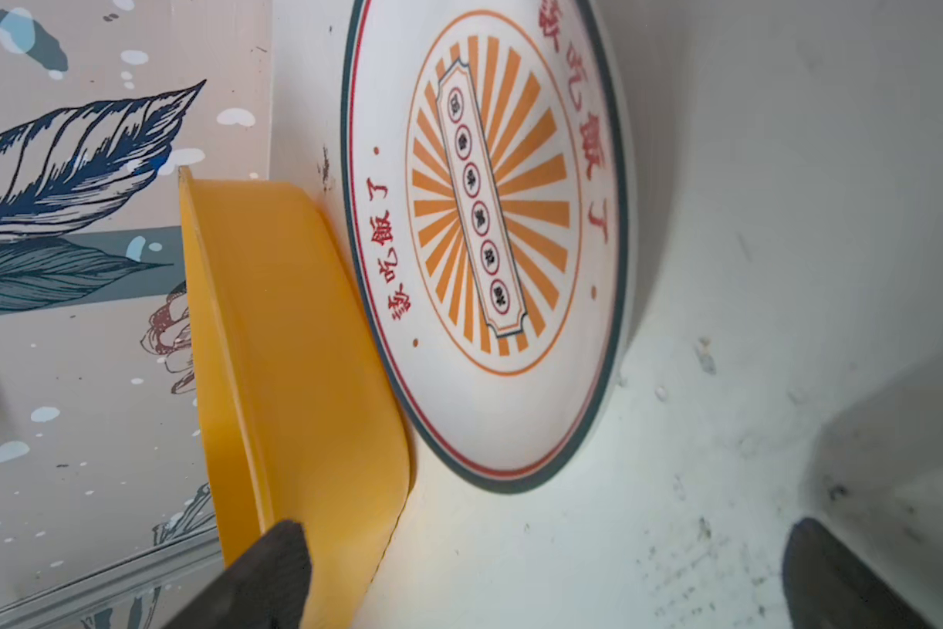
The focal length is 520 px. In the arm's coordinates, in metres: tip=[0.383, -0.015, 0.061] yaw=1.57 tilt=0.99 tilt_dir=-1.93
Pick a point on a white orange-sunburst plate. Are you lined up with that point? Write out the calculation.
White orange-sunburst plate: at (485, 145)
Going straight down, the gripper lands at: (707, 457)
Offset right in the picture ≈ -0.085 m
Offset up in the picture ≈ 0.067 m
Picture right, in the arm's axes = (cos(yaw), sin(yaw)) = (cos(1.57), sin(1.57)) = (0.001, 1.000)
Picture up, in the arm's axes = (-sin(yaw), cos(yaw)) = (-1.000, 0.001)
Move = offset right × picture right + offset up × picture up = -0.085 × (0.001, 1.000) + 0.067 × (-1.000, 0.001) = (-0.067, -0.085) m
Target = tip + move = (0.383, -0.015) + (-0.067, -0.085) = (0.316, -0.100) m
Distance to move = √((-0.067)² + (-0.085)²) = 0.108 m
Lined up (within 0.02 m)? 0.108 ≥ 0.02, so no
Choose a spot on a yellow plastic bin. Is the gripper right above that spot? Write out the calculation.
Yellow plastic bin: at (299, 415)
Going straight down, the gripper lands at: (707, 457)
Offset right in the picture ≈ -0.174 m
Offset up in the picture ≈ -0.044 m (measured parallel to the ground, though from here the point appears above the landing spot)
Picture right, in the arm's axes = (cos(yaw), sin(yaw)) = (cos(1.57), sin(1.57)) = (0.001, 1.000)
Picture up, in the arm's axes = (-sin(yaw), cos(yaw)) = (-1.000, 0.001)
Move = offset right × picture right + offset up × picture up = -0.174 × (0.001, 1.000) + (-0.044) × (-1.000, 0.001) = (0.044, -0.174) m
Target = tip + move = (0.383, -0.015) + (0.044, -0.174) = (0.427, -0.189) m
Distance to move = √(0.044² + (-0.174)²) = 0.179 m
Lined up (within 0.02 m)? 0.179 ≥ 0.02, so no
